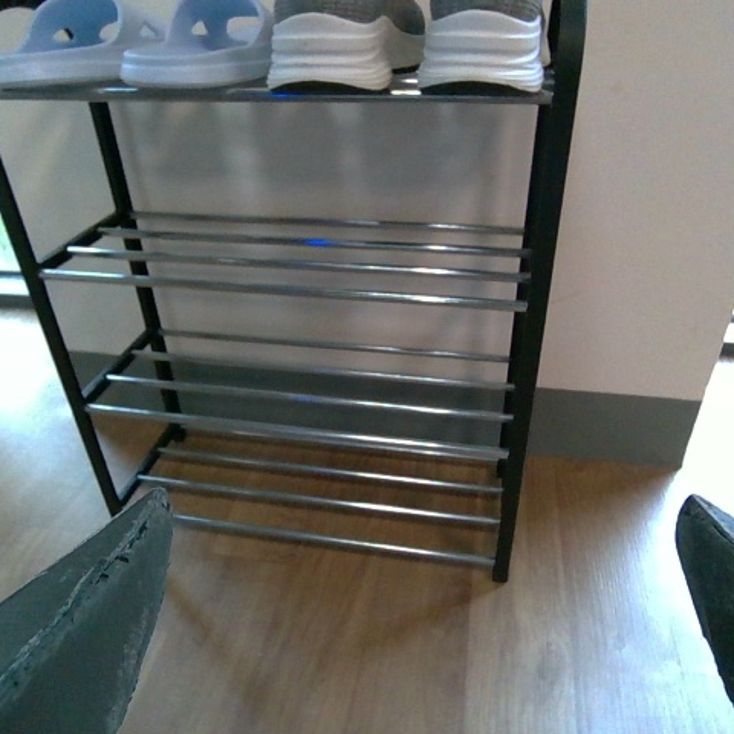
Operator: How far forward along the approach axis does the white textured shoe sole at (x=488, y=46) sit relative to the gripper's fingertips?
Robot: The white textured shoe sole at (x=488, y=46) is 15.4 inches ahead.
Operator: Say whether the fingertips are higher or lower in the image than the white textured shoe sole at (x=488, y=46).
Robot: In the image, the fingertips appear lower than the white textured shoe sole at (x=488, y=46).
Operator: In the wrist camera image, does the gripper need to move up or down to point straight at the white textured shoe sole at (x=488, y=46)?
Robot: Up, in the image.
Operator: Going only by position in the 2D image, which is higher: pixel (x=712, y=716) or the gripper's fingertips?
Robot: The gripper's fingertips are higher in the 2D image.
